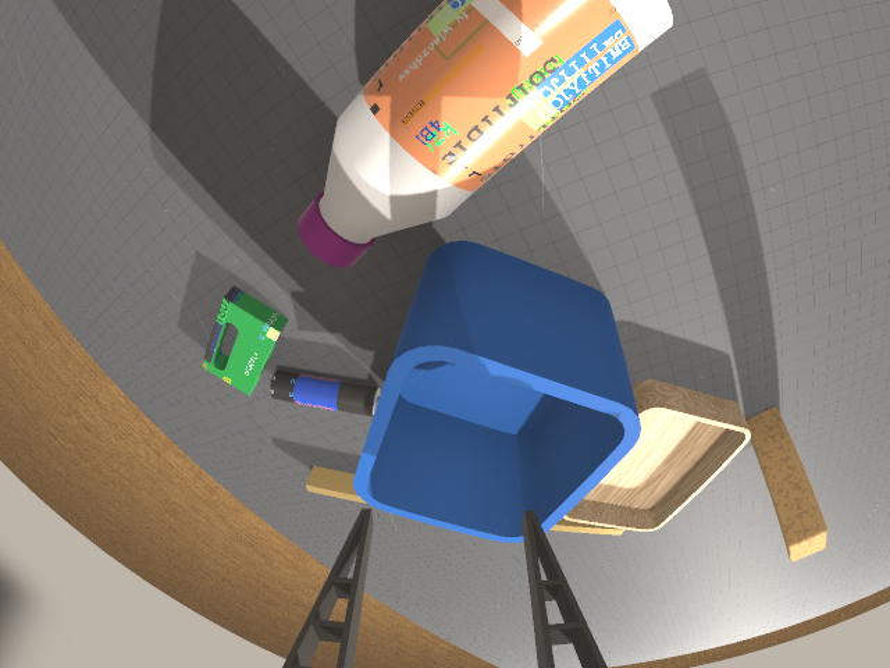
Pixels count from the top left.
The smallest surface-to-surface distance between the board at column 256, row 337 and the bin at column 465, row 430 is 6.3 centimeters.
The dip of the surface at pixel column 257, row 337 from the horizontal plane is 0 deg.
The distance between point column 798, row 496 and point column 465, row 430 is 19.9 centimeters.
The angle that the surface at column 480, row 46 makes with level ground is 16 deg.
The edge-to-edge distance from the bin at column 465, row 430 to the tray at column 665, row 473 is 3.3 centimeters.
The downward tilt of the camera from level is 52 deg.
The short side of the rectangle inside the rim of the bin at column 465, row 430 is 8.5 centimeters.
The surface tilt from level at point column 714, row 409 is 90 deg.
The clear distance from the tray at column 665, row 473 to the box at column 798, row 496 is 0.8 centimeters.
